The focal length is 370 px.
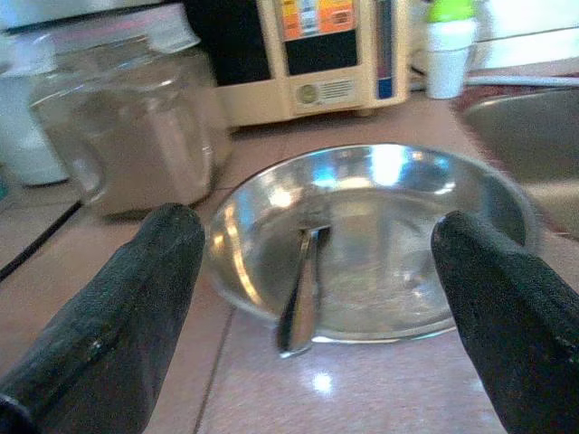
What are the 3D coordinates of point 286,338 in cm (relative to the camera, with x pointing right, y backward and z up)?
(-0.2, -16.4, -5.4)

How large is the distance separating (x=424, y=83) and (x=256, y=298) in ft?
1.24

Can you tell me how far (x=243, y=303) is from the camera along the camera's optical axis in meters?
0.18

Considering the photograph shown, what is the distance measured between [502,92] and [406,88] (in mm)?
146

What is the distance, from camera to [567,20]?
46.2 cm

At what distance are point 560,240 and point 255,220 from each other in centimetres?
19.0

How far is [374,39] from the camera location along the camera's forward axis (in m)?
0.34

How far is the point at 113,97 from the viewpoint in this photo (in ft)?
0.82

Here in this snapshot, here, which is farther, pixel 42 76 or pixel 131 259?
pixel 42 76

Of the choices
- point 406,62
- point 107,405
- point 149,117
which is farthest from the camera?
point 406,62

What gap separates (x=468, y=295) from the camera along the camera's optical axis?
8.2 centimetres

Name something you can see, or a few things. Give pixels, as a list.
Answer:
- bowl (371, 235)

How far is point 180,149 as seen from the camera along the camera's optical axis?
273 mm

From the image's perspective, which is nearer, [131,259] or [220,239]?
[131,259]

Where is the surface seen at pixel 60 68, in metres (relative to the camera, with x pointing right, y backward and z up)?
(-0.153, -0.241, 0.101)

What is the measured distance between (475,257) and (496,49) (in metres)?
0.53

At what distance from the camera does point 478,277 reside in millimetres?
78

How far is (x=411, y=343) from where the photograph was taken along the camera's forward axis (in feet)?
0.57
